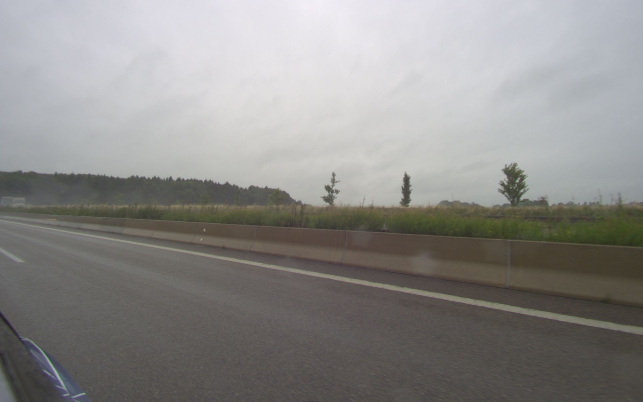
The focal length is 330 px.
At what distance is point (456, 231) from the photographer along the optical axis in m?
6.67

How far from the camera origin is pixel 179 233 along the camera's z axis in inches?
526

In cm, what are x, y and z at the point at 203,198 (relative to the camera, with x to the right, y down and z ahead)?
(-2059, -22, 6092)

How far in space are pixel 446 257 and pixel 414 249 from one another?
0.67m

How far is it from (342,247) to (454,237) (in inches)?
103

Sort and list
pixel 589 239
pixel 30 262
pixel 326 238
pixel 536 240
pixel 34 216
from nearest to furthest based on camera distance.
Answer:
1. pixel 589 239
2. pixel 536 240
3. pixel 326 238
4. pixel 30 262
5. pixel 34 216

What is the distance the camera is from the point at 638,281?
185 inches

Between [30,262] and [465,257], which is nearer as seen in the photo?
[465,257]

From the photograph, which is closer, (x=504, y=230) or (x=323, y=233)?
(x=504, y=230)

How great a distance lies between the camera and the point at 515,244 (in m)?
5.77

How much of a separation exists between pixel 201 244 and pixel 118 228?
28.1ft

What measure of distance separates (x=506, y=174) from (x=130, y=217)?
28401 mm

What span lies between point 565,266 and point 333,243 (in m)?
4.66

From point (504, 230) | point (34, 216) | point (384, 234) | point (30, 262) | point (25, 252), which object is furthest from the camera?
point (34, 216)

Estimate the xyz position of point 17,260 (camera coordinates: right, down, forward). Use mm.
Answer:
(-8538, 1668, 9543)

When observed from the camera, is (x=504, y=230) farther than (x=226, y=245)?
No

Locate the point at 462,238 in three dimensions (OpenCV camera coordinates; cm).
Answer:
(281, 72, 643)

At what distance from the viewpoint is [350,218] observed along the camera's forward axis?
8.66m

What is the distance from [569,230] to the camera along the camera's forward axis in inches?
220

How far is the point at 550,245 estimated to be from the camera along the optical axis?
5.45 m

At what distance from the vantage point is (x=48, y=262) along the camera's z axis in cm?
909

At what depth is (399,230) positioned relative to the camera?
24.7 feet

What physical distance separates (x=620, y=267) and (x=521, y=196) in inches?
1022
